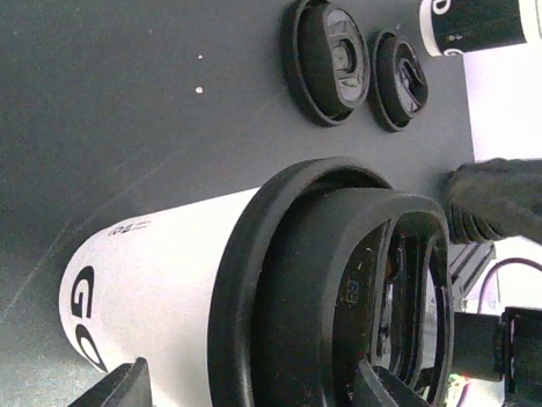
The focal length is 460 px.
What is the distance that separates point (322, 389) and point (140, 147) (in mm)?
146

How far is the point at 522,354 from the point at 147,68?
1.210 ft

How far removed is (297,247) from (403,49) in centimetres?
35.4

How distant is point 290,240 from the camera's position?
0.329 feet

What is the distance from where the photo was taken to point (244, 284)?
93 millimetres

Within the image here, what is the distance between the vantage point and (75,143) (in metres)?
0.18

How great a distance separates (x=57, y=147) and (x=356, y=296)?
12.9cm

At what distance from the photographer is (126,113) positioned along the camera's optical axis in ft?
0.65

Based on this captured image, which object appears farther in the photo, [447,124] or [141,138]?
[447,124]

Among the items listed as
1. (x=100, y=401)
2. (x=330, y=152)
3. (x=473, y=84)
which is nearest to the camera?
(x=100, y=401)

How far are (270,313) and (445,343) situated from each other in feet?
0.24

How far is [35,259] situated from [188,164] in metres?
0.09

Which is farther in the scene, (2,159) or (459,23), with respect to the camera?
(459,23)

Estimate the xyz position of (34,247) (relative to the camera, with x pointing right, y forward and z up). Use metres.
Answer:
(-0.087, 0.161, -0.016)

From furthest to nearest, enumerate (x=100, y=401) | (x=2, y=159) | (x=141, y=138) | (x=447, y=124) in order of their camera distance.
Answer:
(x=447, y=124), (x=141, y=138), (x=2, y=159), (x=100, y=401)

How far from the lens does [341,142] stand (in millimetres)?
347

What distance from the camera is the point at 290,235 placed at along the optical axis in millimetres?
101

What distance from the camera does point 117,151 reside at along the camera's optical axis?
0.632 ft

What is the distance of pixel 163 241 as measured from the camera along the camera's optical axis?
12.8cm

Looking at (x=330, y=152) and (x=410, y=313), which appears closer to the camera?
(x=410, y=313)

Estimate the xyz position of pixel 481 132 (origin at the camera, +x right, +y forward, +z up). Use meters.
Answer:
(0.294, 0.654, 0.098)

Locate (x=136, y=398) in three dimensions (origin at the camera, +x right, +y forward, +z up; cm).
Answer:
(-2.5, 8.1, -3.6)

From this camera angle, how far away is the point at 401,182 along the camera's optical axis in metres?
0.43
